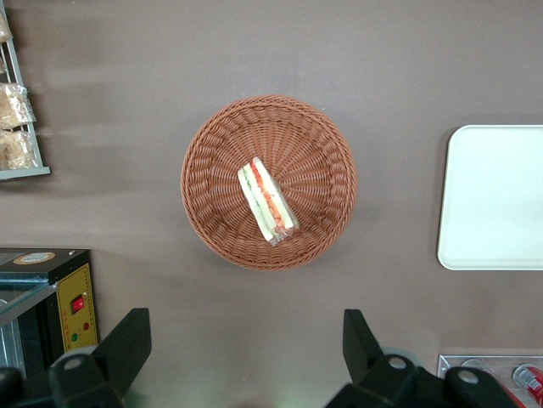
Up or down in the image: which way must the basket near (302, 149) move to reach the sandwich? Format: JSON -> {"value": "down"}
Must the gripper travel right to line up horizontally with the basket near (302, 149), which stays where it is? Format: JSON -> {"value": true}
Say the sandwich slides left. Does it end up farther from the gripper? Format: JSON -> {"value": false}
